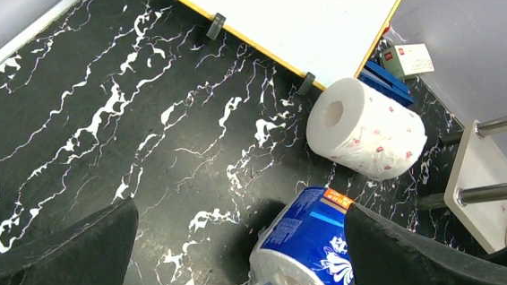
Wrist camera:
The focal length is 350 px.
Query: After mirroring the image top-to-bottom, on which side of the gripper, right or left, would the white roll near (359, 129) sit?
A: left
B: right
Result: B: right
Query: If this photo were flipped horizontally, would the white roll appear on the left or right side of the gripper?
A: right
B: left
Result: B: left
